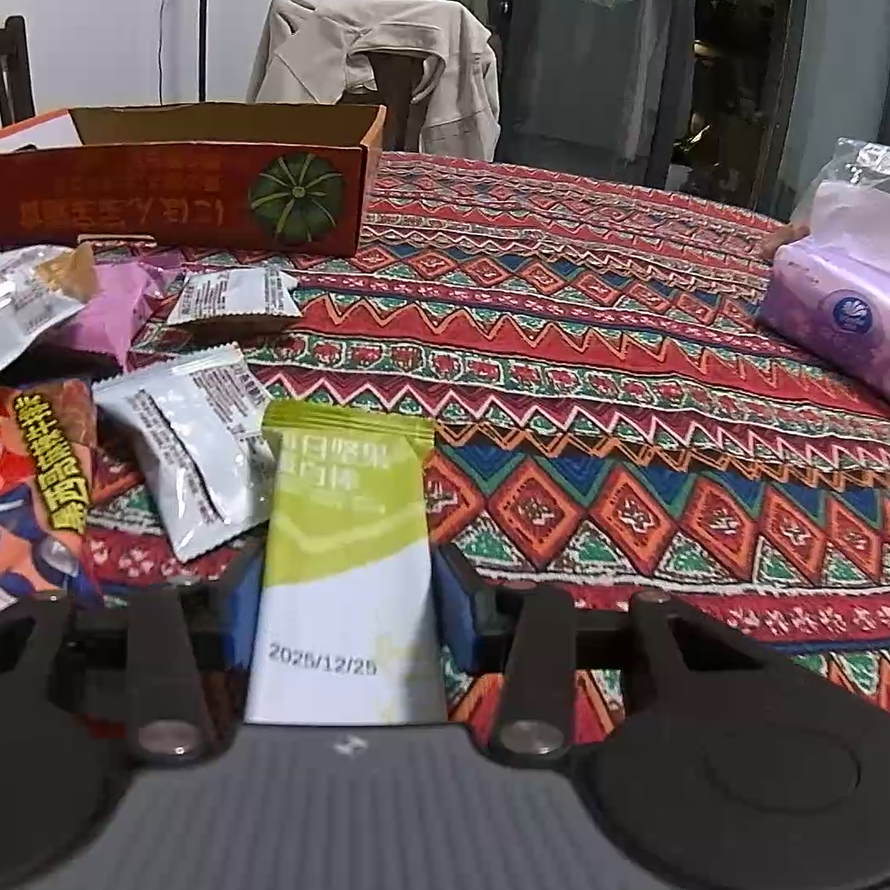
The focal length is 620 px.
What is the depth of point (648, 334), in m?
0.31
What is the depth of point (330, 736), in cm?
5.8
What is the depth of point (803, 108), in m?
1.59
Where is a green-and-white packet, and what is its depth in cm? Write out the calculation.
Pixel: (348, 576)
Edge pixels: (264, 562), (431, 569)
Span in pixels = sqrt((431 - 264)**2 + (569 - 562)**2) = 167 px
Real span ~ 3.5 cm
Distance from the camera = focal length * real span / span in pixels = 620 * 3.5 / 167 = 13.0 cm
